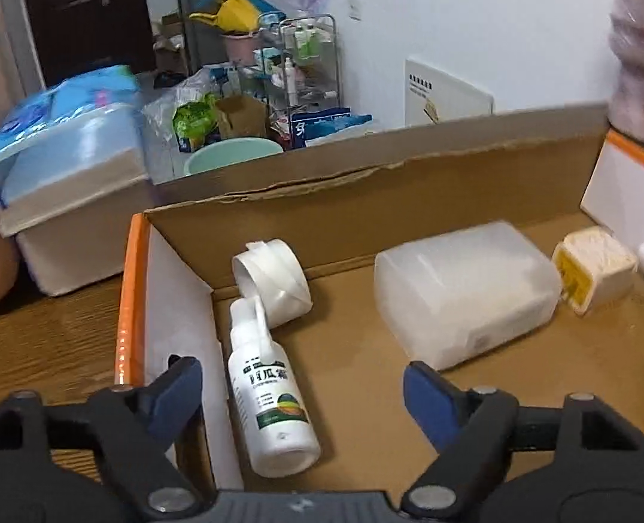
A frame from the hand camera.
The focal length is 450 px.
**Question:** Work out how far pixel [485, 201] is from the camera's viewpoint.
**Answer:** Looks like 27.2 cm.

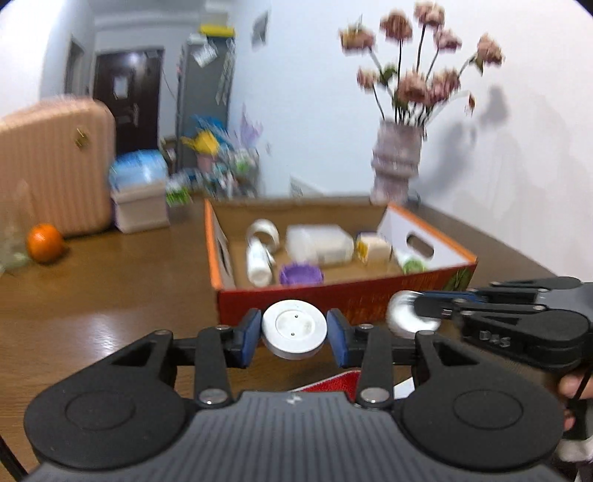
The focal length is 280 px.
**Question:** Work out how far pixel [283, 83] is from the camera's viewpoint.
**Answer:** Looks like 161.7 cm.

